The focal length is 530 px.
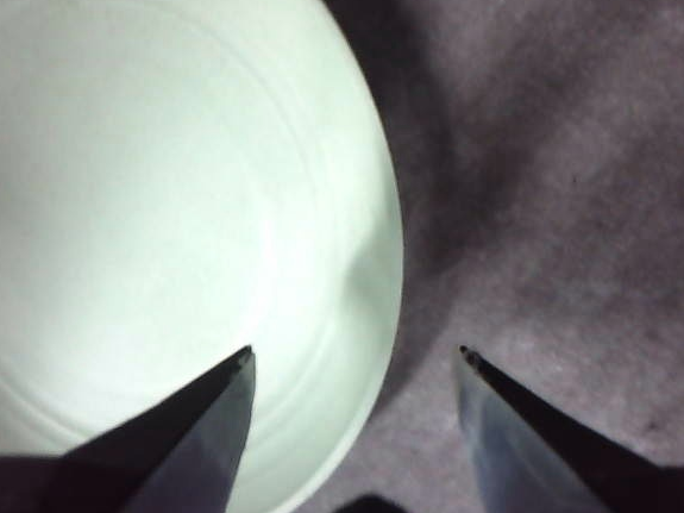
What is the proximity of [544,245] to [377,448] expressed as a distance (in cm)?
8.5

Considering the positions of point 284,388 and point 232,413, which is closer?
point 232,413

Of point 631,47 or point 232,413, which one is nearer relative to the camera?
point 232,413

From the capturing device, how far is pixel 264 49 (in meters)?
0.149

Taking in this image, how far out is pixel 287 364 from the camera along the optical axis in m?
0.177

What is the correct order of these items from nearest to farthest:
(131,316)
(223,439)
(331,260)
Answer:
(223,439)
(331,260)
(131,316)

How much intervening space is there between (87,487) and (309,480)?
0.102 metres

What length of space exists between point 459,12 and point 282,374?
12.1 centimetres

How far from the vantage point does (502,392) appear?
0.345 feet

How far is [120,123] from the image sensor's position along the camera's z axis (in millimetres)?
174

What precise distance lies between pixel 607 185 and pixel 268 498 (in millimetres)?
133

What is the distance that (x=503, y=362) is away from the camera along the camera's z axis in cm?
15.9

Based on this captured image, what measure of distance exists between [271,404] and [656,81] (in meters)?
0.147

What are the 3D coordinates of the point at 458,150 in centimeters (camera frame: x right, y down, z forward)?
(3.3, -3.0, 15.0)

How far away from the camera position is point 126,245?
18.3 centimetres

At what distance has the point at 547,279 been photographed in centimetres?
15.0

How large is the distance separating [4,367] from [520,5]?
0.216 m

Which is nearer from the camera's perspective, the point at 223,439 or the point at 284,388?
the point at 223,439

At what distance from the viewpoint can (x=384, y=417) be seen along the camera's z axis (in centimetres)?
17.4

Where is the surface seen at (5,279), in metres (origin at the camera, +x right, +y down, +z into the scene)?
(-0.122, 0.008, 0.200)

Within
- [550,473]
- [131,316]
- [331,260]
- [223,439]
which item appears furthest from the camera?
[131,316]

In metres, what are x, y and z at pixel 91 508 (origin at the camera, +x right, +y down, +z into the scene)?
(-0.029, 0.029, 0.063)

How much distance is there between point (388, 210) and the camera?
13.6 cm
